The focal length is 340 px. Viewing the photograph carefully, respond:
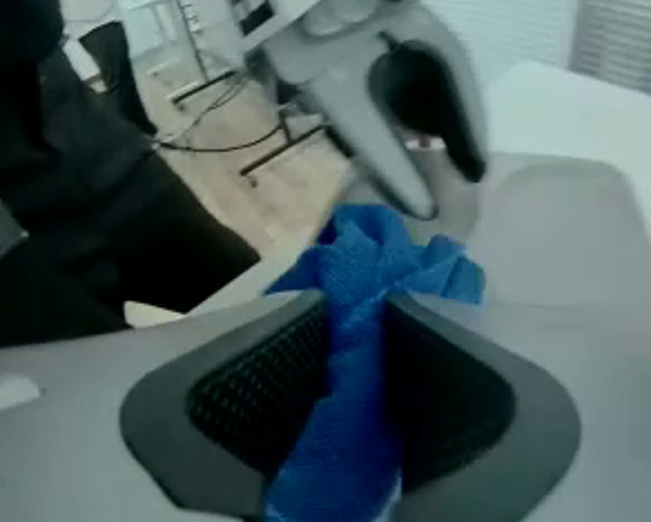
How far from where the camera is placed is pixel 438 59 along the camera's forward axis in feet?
0.527

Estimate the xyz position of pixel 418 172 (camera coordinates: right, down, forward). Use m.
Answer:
(0.047, -0.043, 0.164)

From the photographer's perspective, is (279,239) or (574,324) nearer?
(574,324)

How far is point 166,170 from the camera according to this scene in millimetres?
375

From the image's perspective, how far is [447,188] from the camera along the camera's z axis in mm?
206

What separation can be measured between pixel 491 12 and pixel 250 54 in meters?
0.811

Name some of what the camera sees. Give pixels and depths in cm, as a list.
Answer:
- box (569, 235): 16.9 cm
- bunched blue cloth (364, 277): 11.8 cm

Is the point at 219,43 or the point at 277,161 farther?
the point at 219,43

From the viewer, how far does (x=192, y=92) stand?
2.172m

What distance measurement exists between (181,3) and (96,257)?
2.572 meters

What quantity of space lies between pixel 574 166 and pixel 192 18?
2.968 metres

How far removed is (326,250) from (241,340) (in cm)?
4.5

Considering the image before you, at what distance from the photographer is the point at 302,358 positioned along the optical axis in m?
0.106

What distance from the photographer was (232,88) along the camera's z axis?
2.189 meters

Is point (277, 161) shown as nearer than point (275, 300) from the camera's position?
No

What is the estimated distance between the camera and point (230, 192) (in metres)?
1.589

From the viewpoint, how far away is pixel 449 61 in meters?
0.162

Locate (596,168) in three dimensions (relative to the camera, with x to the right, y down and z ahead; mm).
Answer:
(182, -49, 180)
